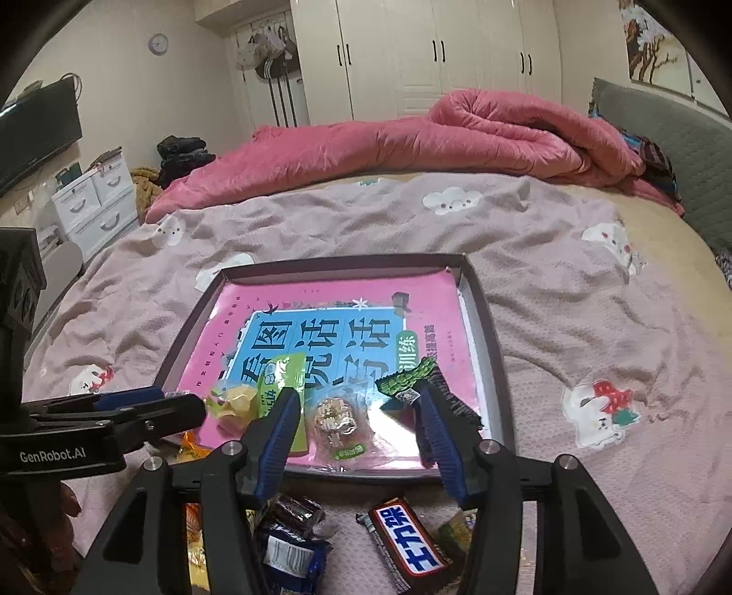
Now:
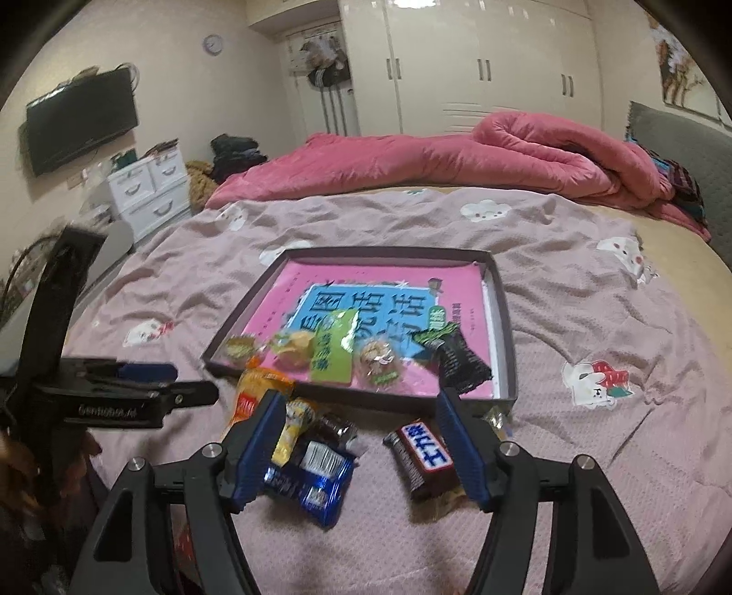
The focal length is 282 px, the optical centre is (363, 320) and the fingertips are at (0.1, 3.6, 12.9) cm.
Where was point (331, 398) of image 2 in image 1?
[286, 475]
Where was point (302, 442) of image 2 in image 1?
[261, 534]
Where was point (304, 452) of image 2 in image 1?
[265, 546]
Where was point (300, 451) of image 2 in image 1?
[260, 546]
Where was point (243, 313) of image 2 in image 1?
[179, 355]
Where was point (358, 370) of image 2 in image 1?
[315, 437]
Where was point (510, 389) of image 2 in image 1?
[506, 436]
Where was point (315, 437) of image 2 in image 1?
[275, 524]
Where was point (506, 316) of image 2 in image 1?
[492, 337]
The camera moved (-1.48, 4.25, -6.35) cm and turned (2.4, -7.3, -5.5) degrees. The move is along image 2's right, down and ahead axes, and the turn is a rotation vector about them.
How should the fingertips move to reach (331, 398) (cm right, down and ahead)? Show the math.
In image 1: (286, 475)
Lens distortion: too large to triangulate
Estimated depth ~ 23.1 cm
Right of the camera ~ -2.7 cm
Down from the camera ~ 6.6 cm
Offset = (right, down, depth) - fingertips = (-2.7, 6.6, 23.1) - (0.1, 3.6, 12.9) = (-2.8, 3.0, 10.2) cm
Between the fingers? no
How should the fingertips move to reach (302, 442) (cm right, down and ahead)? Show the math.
In image 1: (261, 534)
Lens distortion: too large to triangulate
Estimated depth ~ 19.8 cm
Right of the camera ~ -4.6 cm
Down from the camera ~ 9.4 cm
Offset = (right, down, depth) - fingertips = (-4.6, 9.4, 19.8) - (0.1, 3.6, 12.9) = (-4.7, 5.8, 6.9) cm
Between the fingers? no
